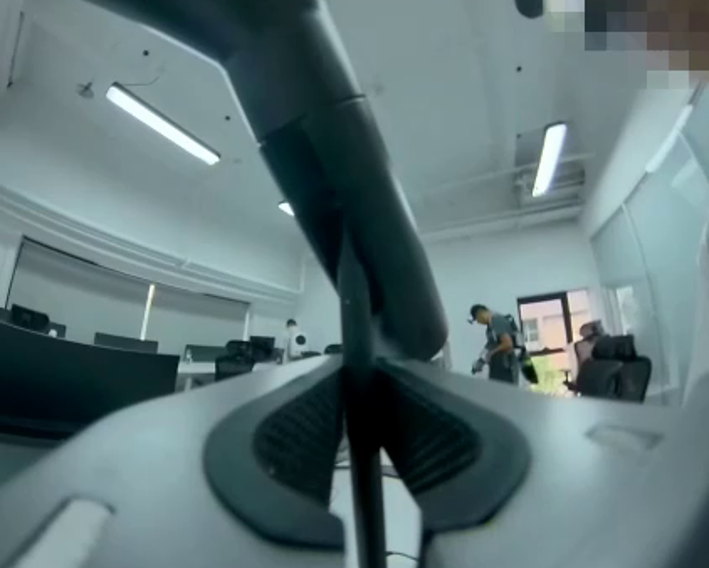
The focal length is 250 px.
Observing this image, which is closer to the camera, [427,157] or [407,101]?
[407,101]

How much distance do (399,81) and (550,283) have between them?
365.2 cm

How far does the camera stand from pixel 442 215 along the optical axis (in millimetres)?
4232

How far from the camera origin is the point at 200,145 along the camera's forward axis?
195.2cm

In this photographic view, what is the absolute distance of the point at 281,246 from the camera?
4968 millimetres

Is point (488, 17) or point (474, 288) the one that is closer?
point (488, 17)

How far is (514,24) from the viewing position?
53.51 inches

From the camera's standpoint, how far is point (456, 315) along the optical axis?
4013mm

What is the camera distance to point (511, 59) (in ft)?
5.648

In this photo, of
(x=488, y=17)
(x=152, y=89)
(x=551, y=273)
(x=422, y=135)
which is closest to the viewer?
(x=488, y=17)

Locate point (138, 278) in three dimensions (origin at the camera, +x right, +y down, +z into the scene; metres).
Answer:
(-3.009, 0.031, 2.923)

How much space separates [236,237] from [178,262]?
1313 mm

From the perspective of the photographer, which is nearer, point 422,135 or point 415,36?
point 415,36

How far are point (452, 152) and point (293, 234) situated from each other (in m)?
3.442

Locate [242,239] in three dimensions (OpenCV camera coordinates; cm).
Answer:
(-197.3, -74.3, 418.1)

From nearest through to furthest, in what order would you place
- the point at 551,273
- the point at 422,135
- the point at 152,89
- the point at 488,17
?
the point at 488,17 → the point at 152,89 → the point at 422,135 → the point at 551,273

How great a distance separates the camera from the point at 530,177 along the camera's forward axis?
2792mm

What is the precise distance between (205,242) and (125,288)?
1358 millimetres

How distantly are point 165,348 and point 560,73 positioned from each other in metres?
6.218

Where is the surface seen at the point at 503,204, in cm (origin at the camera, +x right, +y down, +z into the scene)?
(253.8, -128.0, 377.7)

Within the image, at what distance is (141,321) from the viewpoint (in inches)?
116.64

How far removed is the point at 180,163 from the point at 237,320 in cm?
279.0

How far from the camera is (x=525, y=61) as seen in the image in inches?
67.47
